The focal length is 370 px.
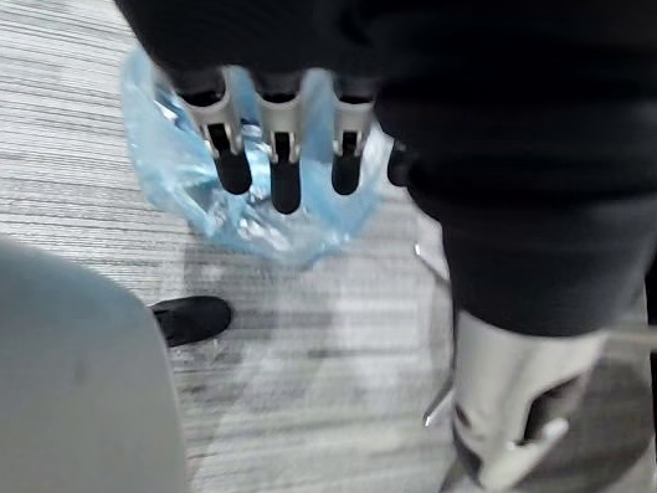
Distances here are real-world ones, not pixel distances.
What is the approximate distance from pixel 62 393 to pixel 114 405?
0.056 feet

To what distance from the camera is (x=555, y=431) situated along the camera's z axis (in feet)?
0.210

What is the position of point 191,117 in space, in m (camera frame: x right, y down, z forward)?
(-0.045, -0.043, 0.127)

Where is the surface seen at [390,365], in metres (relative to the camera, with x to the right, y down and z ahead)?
(0.111, 0.209, 0.647)

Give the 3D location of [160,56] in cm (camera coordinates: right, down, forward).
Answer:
(-2.9, -3.3, 6.7)

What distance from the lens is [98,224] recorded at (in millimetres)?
514

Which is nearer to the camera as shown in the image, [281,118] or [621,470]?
[281,118]

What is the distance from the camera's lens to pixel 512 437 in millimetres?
64

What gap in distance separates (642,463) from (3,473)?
46.31 inches

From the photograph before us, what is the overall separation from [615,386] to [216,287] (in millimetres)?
885

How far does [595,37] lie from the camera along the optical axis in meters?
0.038

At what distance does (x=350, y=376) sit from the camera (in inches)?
24.29

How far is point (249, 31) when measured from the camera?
5.3 centimetres

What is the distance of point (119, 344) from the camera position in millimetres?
121

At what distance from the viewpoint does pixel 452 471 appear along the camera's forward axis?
662 mm

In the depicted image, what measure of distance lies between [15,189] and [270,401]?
45.0cm

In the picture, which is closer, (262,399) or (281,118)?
(281,118)

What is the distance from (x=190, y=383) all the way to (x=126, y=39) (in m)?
0.508

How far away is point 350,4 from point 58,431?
11.5 centimetres

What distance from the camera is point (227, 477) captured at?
1.729 ft

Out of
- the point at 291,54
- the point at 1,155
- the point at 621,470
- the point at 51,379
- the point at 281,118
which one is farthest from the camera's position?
the point at 621,470

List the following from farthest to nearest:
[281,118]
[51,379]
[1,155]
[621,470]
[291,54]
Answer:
1. [621,470]
2. [1,155]
3. [281,118]
4. [51,379]
5. [291,54]

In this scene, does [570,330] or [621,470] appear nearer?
[570,330]
